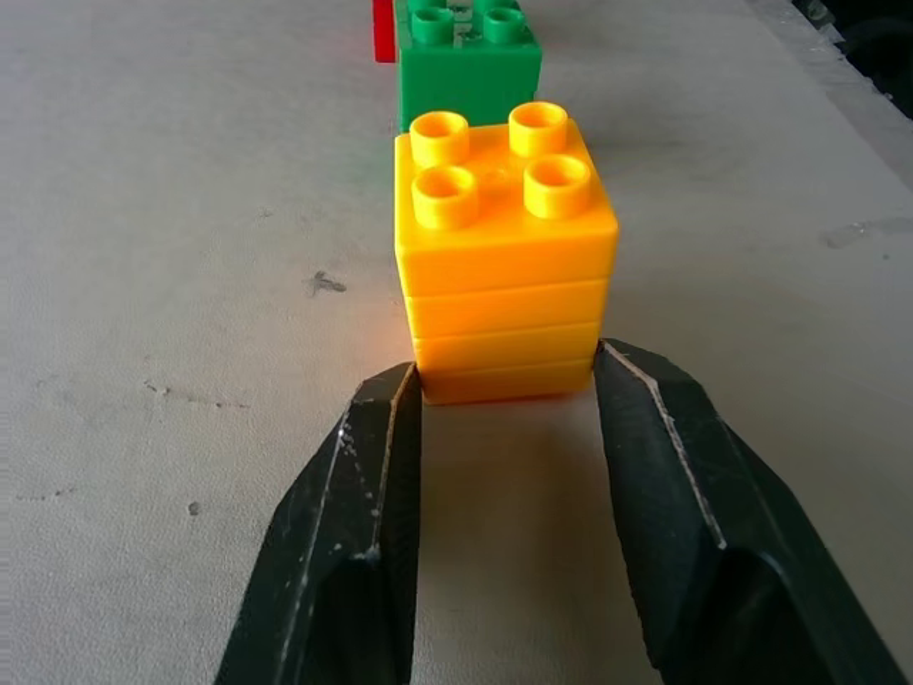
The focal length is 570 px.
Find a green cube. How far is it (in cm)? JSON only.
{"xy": [471, 57], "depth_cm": 12.2}
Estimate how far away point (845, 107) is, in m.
0.19
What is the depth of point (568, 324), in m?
0.10
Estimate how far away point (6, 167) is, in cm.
15.1
